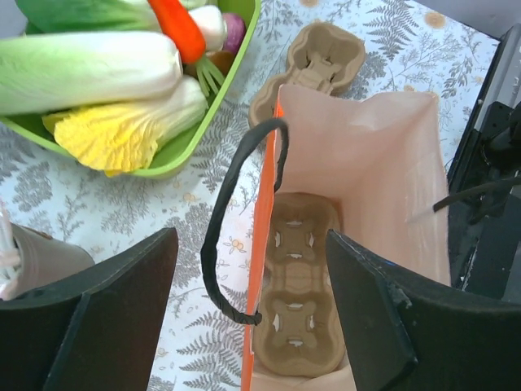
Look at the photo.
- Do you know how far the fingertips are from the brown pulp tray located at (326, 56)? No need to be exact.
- Approximately 45 centimeters.
